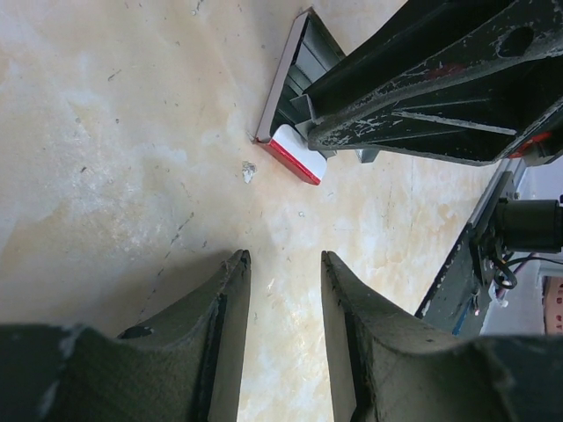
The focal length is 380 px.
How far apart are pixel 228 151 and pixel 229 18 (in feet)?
0.172

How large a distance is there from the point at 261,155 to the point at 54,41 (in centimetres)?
8.3

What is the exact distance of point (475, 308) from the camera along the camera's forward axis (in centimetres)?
39.0

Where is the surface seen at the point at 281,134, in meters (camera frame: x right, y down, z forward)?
(0.000, -0.032, 0.158)

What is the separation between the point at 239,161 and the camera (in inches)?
6.01

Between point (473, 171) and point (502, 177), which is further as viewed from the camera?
point (502, 177)

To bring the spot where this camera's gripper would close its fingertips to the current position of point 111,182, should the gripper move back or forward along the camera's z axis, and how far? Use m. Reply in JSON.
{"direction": "back", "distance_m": 0.035}

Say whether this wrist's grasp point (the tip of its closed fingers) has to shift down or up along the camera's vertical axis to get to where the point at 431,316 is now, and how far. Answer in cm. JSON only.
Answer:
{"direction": "down", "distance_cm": 6.9}

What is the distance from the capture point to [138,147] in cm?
12.0

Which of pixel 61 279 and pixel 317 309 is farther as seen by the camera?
pixel 317 309

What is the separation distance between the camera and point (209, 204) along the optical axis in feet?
0.464

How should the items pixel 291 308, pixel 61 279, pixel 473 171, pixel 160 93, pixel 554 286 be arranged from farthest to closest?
pixel 554 286
pixel 473 171
pixel 291 308
pixel 160 93
pixel 61 279

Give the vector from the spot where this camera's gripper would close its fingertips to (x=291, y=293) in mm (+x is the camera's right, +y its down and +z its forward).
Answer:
(4, 19, 29)

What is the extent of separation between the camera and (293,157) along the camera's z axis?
0.535 feet

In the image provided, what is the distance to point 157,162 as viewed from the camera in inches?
4.93

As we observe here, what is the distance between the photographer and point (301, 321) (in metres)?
0.184

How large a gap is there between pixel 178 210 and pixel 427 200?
0.767 ft

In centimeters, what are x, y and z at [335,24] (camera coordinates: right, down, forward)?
(2.9, -10.1, 20.4)

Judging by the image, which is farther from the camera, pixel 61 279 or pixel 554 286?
pixel 554 286

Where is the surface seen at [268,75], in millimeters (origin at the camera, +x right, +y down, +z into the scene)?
(-6, -59, 165)

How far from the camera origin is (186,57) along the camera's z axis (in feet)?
0.438

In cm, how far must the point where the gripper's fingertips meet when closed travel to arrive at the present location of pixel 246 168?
4.0

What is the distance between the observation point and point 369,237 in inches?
9.24

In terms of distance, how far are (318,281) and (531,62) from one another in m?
0.128

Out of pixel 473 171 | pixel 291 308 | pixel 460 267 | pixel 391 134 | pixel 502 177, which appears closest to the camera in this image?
pixel 391 134

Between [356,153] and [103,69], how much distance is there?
0.482 feet
